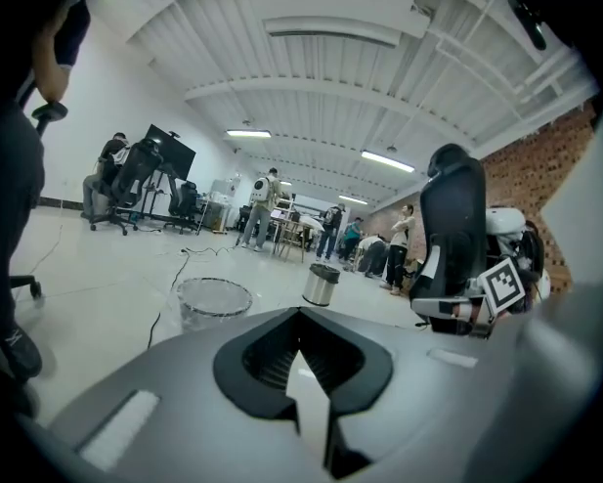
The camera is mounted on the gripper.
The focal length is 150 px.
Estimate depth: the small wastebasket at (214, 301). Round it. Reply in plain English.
Relative to the camera, the small wastebasket at (214, 301) sits at a depth of 0.5 metres.
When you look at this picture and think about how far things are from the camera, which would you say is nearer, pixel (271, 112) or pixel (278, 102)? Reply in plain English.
When pixel (271, 112) and pixel (278, 102) are compared by distance to the camera, the closer is pixel (278, 102).
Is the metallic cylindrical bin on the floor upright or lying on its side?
The metallic cylindrical bin is standing upright.
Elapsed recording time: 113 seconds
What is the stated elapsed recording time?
113 seconds
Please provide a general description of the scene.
The photo shows a wide-angle view of a large indoor room with a white ceiling, bright strip lights and a glossy pale floor. Several people are standing or bending over in the background, among office chairs, a large screen and other equipment. Part of a grey device fills the foreground, and a brick wall is visible on the right.
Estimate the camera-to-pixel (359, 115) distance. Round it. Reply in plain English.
Looking through the camera, pixel (359, 115) is about 2.1 metres away.
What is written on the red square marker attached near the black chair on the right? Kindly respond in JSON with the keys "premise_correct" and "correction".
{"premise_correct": false, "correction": "The square marker is not red; it bears a black and white pattern rather than writing."}
